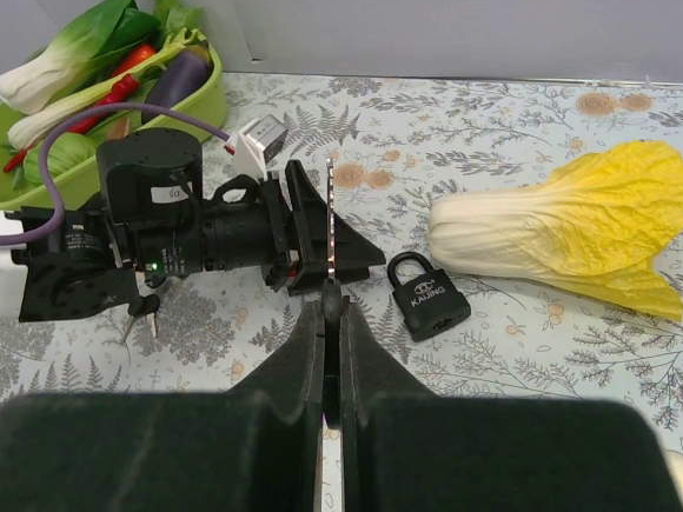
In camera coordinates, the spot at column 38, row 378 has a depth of 49.1 cm.
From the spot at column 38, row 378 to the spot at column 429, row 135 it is 51.5 cm.
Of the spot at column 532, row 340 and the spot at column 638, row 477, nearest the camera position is the spot at column 638, row 477.
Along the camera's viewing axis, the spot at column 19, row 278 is 30.0 cm out.
